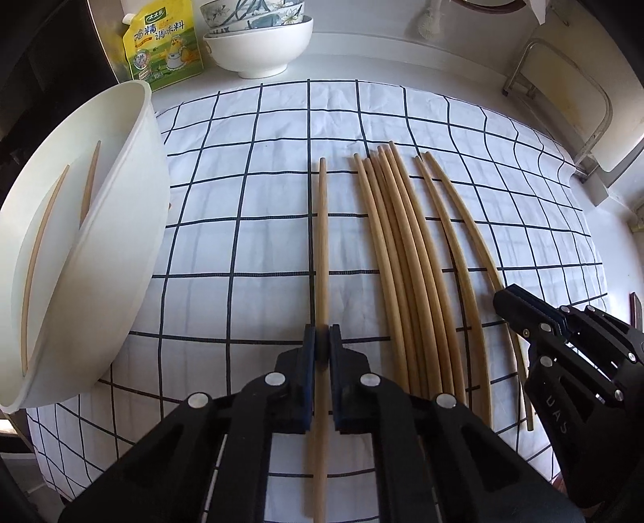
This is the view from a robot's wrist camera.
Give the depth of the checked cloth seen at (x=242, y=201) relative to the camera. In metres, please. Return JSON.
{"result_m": 0.157}
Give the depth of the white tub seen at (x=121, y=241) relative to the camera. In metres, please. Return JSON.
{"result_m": 0.086}
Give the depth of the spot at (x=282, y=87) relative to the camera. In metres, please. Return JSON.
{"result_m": 0.190}
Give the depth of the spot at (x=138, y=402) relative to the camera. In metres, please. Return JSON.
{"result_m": 0.106}
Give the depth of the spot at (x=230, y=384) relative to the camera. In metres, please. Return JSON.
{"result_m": 0.116}
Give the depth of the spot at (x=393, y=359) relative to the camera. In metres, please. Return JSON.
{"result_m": 0.124}
